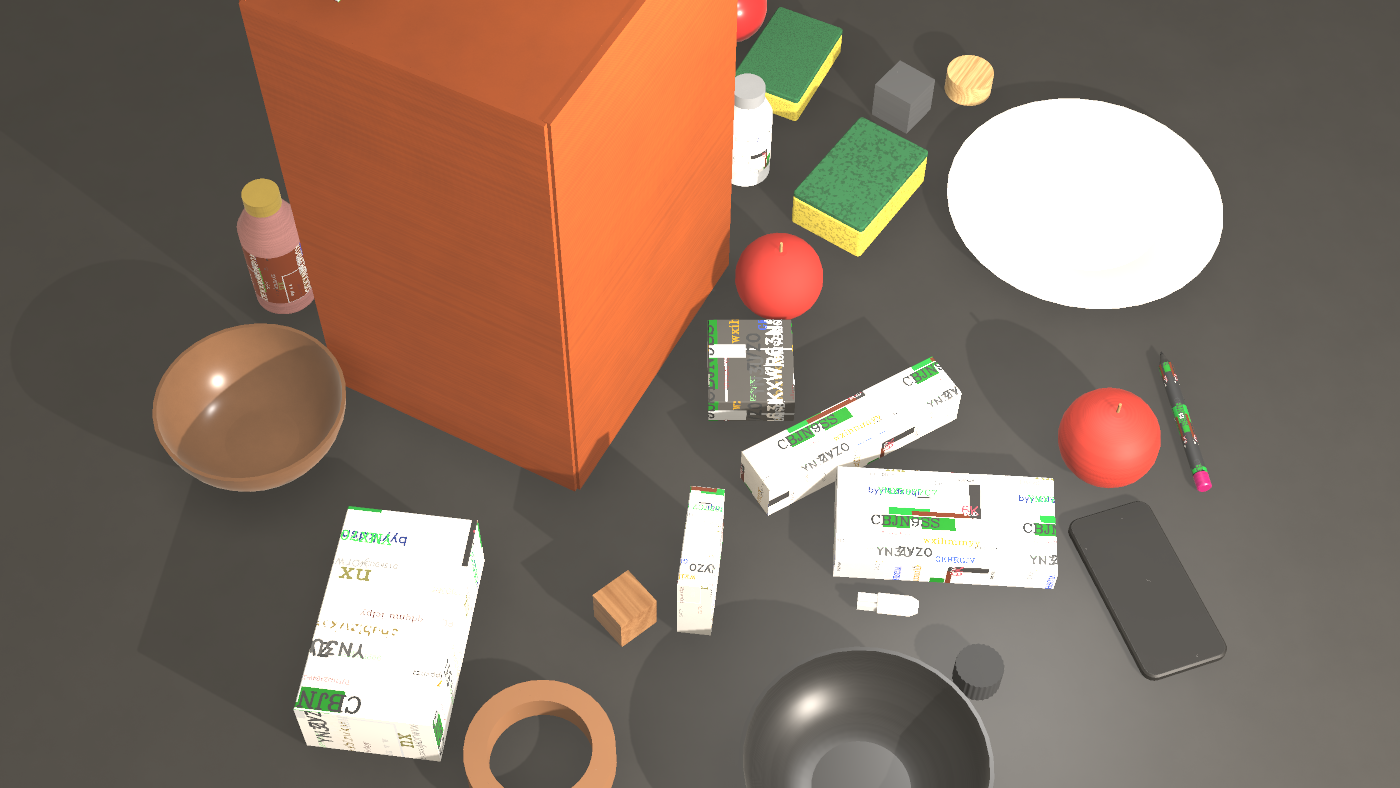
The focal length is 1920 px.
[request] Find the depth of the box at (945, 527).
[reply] 1.48 metres
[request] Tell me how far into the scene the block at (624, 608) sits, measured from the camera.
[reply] 1.43 metres
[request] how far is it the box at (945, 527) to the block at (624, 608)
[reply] 0.26 metres
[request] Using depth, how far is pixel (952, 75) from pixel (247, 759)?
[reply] 0.87 metres
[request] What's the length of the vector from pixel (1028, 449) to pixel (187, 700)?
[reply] 0.68 metres
